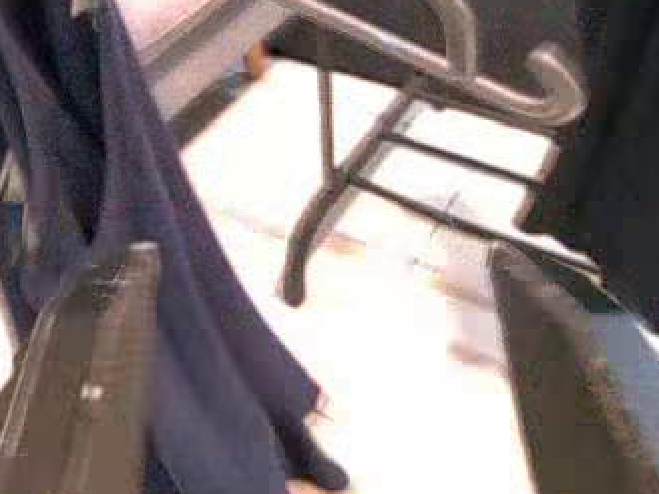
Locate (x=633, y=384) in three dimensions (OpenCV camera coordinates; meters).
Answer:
(0.029, 0.013, 0.085)

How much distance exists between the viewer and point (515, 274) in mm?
105

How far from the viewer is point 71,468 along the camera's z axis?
7.4 cm

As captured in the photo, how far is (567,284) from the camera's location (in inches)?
4.14

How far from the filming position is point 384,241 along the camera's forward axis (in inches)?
48.12

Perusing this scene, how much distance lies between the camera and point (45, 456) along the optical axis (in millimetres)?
73

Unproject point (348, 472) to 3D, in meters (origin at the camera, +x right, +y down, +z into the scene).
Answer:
(0.018, 0.252, 0.968)

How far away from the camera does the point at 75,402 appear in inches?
3.11

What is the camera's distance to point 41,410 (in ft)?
0.250

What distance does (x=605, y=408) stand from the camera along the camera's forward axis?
3.24 inches

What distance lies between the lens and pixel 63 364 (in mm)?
81

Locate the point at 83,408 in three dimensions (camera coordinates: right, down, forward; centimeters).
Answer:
(-2.4, 1.5, 8.0)

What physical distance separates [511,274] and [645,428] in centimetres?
2.9
